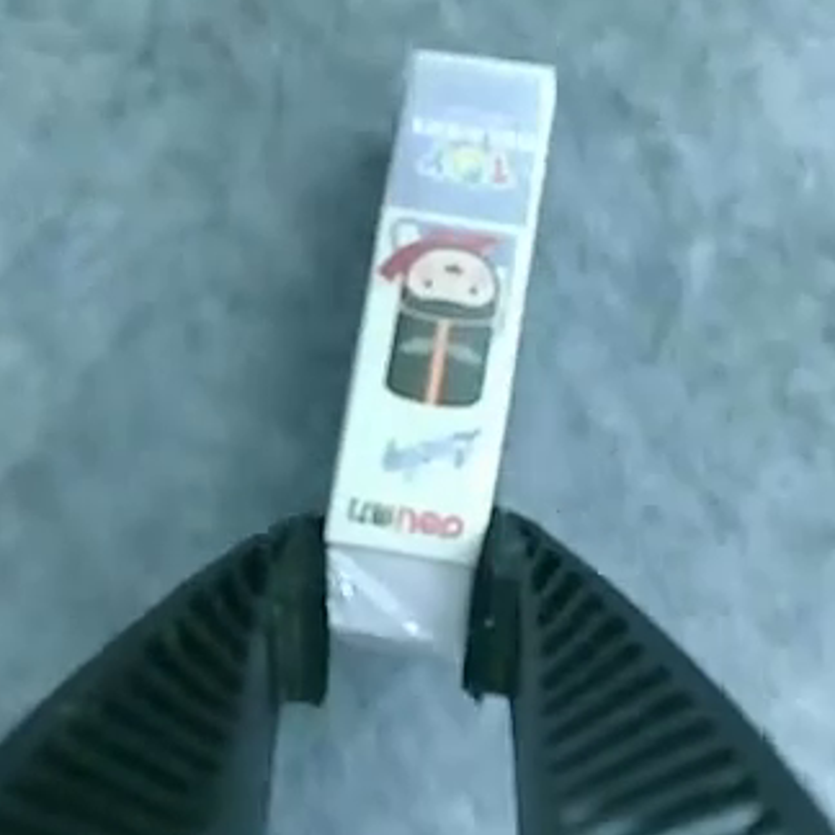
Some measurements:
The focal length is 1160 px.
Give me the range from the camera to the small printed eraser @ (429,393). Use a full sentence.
From the viewpoint of this photo, the small printed eraser @ (429,393) is 4.4 inches away.
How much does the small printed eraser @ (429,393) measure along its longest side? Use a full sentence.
Measured along its longest side, the small printed eraser @ (429,393) is about 2.3 inches.
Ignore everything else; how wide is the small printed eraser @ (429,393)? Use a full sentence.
The small printed eraser @ (429,393) measures 0.6 inches across.
